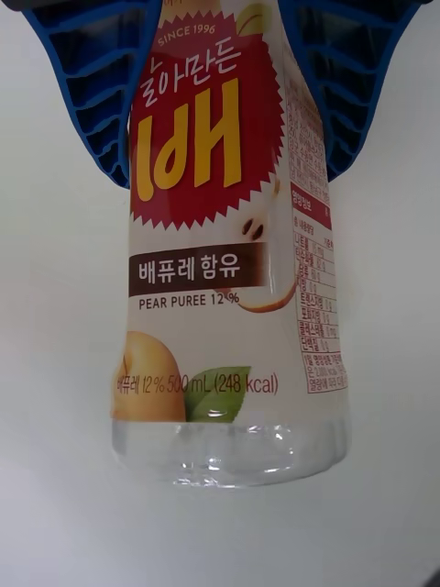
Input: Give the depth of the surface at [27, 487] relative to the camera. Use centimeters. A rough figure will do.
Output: I'd estimate 31 cm.
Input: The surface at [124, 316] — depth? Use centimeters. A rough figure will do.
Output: Looks like 24 cm.
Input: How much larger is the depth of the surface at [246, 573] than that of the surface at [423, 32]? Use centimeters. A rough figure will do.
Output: The gap is 8 cm.
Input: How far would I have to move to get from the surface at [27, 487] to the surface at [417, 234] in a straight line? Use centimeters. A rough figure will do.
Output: Around 36 cm.
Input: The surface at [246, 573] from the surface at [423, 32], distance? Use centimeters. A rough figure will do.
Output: 30 cm
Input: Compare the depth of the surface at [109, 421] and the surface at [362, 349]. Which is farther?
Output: It would be the surface at [109, 421].
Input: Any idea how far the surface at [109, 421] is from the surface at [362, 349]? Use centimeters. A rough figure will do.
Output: Roughly 18 cm in a straight line.
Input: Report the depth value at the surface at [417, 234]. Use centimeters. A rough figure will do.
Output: Roughly 15 cm.
